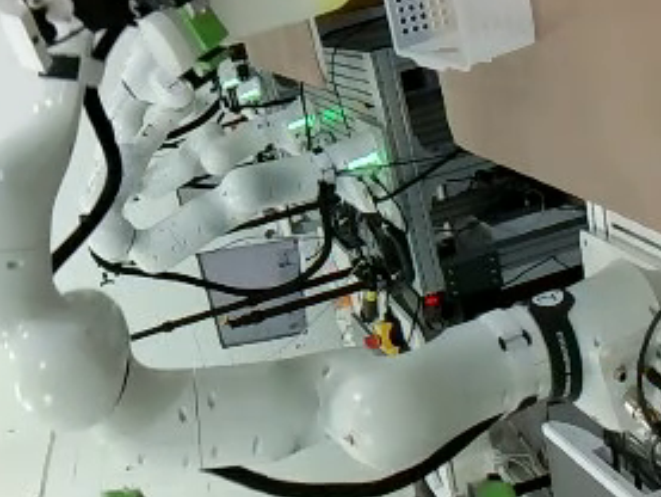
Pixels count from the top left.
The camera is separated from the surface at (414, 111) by 2123 mm.
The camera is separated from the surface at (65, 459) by 4998 mm.
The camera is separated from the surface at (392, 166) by 1996 mm.
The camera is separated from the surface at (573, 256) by 2355 mm.
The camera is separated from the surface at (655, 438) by 922 mm.
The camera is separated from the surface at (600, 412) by 953 mm.
